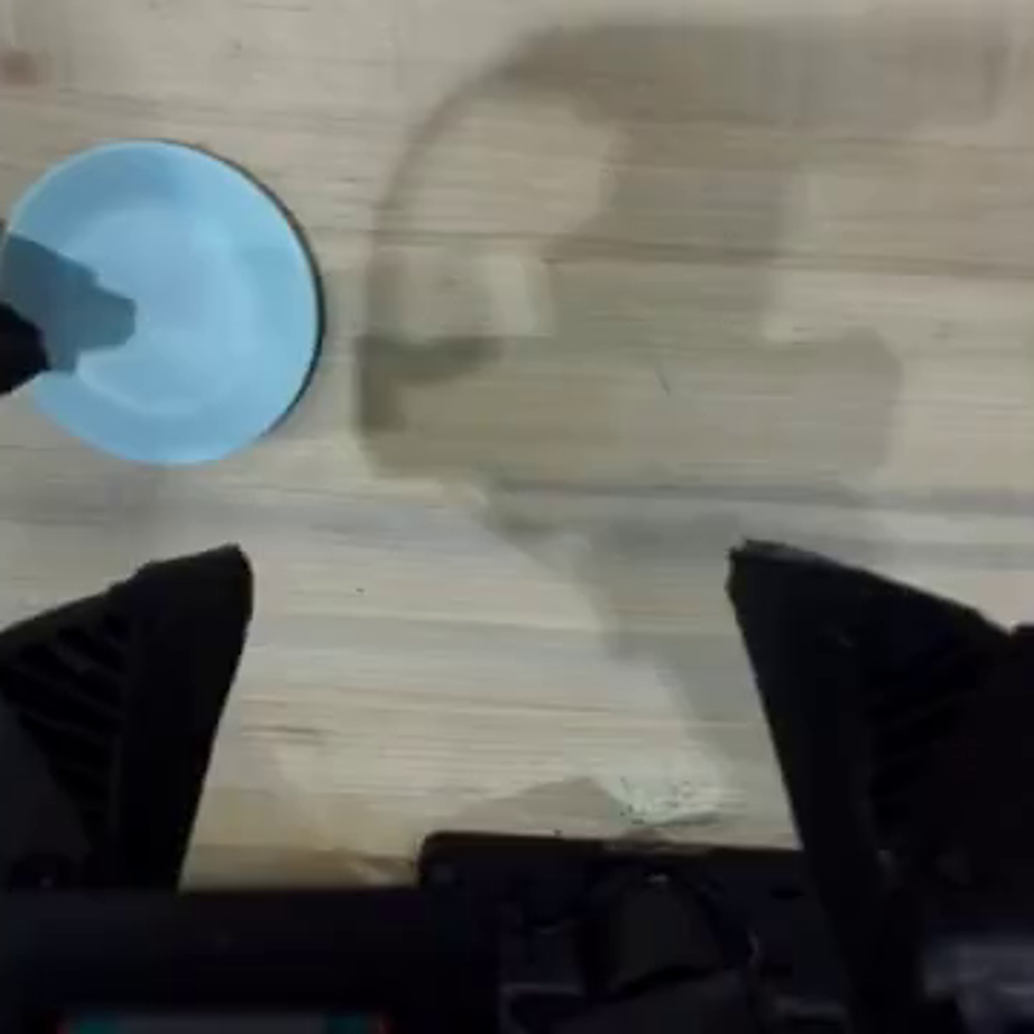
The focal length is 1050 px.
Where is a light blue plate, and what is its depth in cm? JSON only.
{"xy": [156, 259], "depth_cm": 37.3}
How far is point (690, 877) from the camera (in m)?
0.439
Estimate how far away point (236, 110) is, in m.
0.361
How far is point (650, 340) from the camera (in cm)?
38.3
